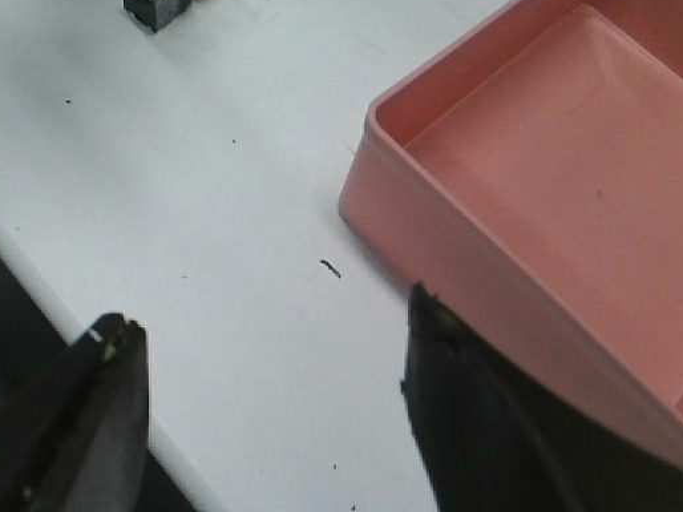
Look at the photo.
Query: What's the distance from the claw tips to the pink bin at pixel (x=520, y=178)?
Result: about 362 mm
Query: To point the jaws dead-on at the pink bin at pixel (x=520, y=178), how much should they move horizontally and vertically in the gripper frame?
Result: right by 167 mm and down by 83 mm
